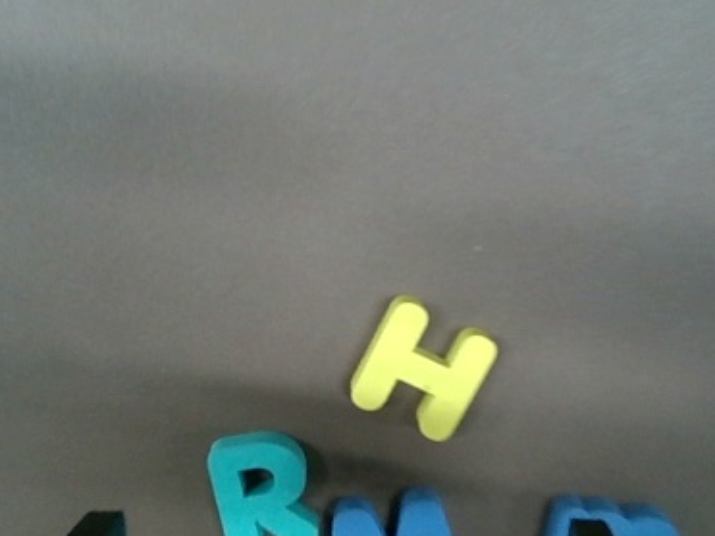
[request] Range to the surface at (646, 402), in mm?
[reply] 205 millimeters
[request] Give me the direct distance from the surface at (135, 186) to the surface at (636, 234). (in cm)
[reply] 13.0 centimeters
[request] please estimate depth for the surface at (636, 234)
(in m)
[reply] 0.194 meters
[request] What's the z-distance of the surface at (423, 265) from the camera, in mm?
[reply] 196 millimeters
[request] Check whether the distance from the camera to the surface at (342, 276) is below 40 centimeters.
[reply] yes
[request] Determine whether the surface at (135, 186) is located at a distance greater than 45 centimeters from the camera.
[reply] no
